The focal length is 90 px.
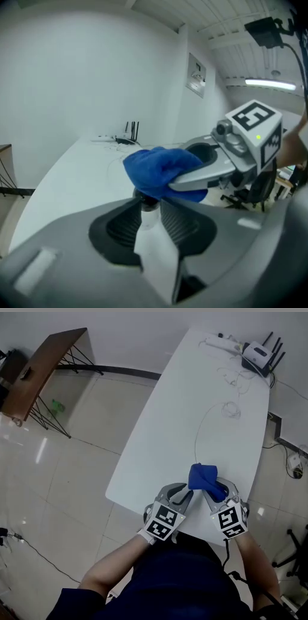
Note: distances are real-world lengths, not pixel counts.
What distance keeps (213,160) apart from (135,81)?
1.134 metres

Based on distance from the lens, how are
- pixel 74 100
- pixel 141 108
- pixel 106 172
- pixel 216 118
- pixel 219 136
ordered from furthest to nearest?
1. pixel 216 118
2. pixel 141 108
3. pixel 74 100
4. pixel 106 172
5. pixel 219 136

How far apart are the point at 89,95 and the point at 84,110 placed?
0.159m

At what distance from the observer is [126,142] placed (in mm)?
805

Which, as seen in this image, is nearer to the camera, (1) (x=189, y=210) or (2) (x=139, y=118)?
(1) (x=189, y=210)

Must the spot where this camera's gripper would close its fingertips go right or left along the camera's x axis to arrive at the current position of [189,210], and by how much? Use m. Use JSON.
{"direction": "right", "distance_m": 0.036}

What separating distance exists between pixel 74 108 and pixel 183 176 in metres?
1.063

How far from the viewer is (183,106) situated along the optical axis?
1058mm

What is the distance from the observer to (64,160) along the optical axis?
343mm

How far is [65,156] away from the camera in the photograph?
1.266 feet

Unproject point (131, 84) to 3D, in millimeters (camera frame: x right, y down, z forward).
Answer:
(-231, -776, 838)

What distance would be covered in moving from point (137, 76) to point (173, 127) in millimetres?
751

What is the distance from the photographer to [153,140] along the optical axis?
126.1 centimetres

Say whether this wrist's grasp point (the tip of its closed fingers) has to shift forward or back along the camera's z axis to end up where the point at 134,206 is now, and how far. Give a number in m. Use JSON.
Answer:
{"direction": "back", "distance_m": 0.022}

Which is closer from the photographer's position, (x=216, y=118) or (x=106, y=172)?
(x=106, y=172)

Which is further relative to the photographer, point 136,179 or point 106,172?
point 106,172

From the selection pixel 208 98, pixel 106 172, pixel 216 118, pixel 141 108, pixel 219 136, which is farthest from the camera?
pixel 216 118

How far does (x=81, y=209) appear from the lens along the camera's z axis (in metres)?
0.175

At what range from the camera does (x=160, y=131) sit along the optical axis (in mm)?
1269

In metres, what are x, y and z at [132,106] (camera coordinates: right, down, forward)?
(-0.238, -0.550, 0.943)

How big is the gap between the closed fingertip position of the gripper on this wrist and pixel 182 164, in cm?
5.5

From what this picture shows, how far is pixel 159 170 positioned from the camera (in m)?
0.097

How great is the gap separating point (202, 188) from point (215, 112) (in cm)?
253.1

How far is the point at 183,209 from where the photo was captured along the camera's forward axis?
0.080m

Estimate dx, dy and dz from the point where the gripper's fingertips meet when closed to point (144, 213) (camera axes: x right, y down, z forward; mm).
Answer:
(-15, 69, 52)

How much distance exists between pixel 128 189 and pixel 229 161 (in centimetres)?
29.7

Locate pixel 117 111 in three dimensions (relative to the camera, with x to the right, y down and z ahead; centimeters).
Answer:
(-38.9, -47.1, 87.8)
